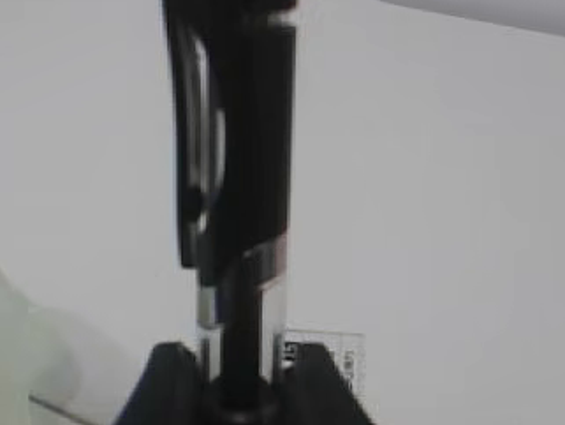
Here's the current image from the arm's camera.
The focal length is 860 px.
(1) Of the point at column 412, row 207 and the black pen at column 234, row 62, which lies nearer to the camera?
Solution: The black pen at column 234, row 62.
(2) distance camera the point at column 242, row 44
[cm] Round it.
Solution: 9 cm.
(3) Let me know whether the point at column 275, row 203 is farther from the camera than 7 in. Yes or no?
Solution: No.
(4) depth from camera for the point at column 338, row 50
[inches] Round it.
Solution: 29 in.
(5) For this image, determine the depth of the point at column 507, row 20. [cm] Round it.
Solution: 83 cm.
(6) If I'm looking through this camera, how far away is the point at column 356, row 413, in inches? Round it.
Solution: 4 in.
